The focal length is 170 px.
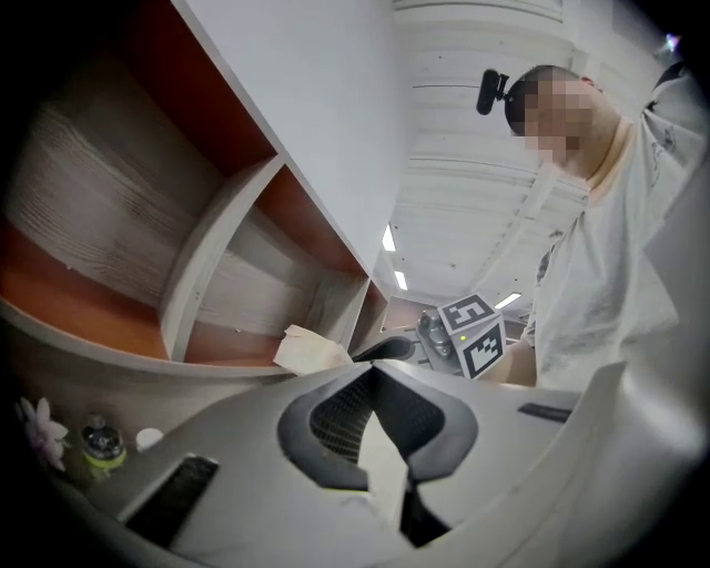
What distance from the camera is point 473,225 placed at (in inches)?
83.71

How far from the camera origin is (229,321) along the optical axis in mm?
235

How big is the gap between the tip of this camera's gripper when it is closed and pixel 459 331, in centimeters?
10.4

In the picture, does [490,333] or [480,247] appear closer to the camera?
[490,333]

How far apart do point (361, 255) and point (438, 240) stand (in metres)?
2.540

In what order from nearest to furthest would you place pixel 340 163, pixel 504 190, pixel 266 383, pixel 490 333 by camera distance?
pixel 490 333 < pixel 266 383 < pixel 340 163 < pixel 504 190

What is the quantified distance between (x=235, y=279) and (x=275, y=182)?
0.169 m

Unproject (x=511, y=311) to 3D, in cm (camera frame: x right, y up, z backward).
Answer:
(497.4, -102.1, -440.0)

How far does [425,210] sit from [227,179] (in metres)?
2.480

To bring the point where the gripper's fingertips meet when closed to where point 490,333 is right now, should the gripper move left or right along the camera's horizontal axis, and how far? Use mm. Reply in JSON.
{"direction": "right", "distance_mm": 124}

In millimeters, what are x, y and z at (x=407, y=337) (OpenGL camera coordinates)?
(63, -79, -219)

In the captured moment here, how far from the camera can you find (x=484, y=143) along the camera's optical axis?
1068 millimetres

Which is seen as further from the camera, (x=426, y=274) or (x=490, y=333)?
(x=426, y=274)

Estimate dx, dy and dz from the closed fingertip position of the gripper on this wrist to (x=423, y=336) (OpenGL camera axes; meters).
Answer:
(0.073, -0.021, -0.097)

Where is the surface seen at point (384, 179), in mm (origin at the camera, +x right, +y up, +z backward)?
(112, 505, -754)

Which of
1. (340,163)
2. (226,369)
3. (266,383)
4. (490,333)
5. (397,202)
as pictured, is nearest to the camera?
(226,369)

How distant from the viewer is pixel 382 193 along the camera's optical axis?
2.517ft

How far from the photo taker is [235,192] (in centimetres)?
12.5

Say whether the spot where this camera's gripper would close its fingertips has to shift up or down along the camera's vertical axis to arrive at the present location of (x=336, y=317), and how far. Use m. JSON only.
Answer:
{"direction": "down", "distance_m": 0.036}

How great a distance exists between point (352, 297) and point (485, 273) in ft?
11.797

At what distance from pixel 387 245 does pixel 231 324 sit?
8.437ft

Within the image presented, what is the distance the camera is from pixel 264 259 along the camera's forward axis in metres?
0.281

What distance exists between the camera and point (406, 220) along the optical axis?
2566 millimetres

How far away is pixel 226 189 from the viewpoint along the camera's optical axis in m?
0.151

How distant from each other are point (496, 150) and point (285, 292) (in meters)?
2.025

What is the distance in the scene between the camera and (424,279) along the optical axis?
451.8 cm

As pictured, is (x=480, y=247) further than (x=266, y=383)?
Yes
